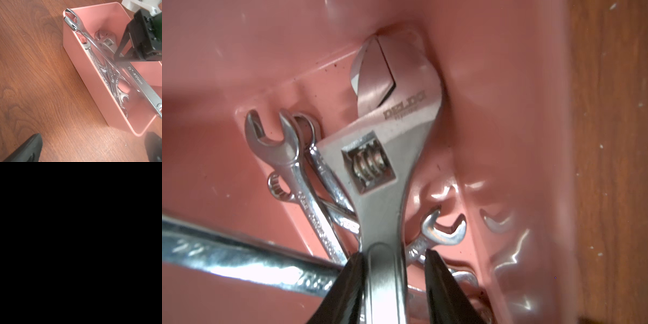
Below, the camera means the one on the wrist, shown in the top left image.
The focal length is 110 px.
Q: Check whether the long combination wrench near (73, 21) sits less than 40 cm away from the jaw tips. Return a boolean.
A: True
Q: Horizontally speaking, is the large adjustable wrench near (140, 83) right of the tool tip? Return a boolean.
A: True
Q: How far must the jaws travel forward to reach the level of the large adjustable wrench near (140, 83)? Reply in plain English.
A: Projected onto the approach axis, the distance from the fingertips to the large adjustable wrench near (140, 83) comes to 11.8 cm.
